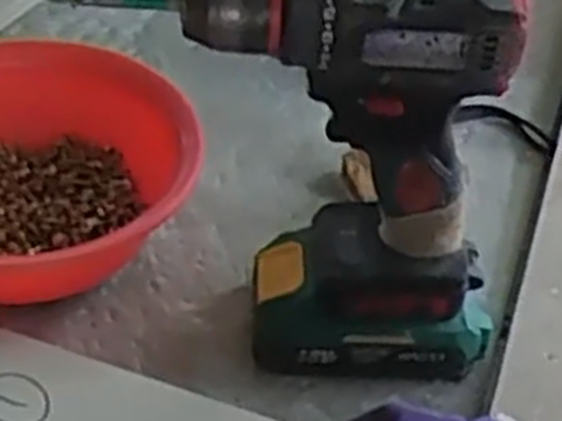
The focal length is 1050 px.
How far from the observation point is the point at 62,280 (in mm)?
528

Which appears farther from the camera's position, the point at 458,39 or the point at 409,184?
the point at 409,184

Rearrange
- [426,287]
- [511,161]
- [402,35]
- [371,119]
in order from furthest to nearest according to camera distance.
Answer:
[511,161]
[426,287]
[371,119]
[402,35]

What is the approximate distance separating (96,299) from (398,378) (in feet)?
0.550

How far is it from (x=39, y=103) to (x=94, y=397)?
21.2 centimetres

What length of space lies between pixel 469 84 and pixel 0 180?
29.5 centimetres

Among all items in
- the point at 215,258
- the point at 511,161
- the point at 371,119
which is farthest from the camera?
the point at 511,161

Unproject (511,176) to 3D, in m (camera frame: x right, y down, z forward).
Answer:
(0.150, -0.022, 0.688)

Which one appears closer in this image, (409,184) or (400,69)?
(400,69)

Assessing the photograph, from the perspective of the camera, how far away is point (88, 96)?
624 mm

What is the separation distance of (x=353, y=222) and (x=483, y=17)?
15.3cm

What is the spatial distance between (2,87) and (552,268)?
336 mm

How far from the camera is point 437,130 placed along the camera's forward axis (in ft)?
1.576

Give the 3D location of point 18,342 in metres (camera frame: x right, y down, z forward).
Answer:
(-0.125, 0.063, 0.501)

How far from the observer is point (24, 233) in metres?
0.590

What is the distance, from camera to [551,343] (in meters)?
0.561

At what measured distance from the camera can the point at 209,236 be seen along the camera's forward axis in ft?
2.041

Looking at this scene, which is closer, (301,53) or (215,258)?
(301,53)

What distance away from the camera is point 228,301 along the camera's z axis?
58.6 cm

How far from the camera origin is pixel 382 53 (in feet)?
1.414

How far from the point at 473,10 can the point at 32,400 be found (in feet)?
0.850

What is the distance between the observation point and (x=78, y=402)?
1.579ft

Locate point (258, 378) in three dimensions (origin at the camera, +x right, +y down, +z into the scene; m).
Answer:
(-0.012, 0.087, 0.545)
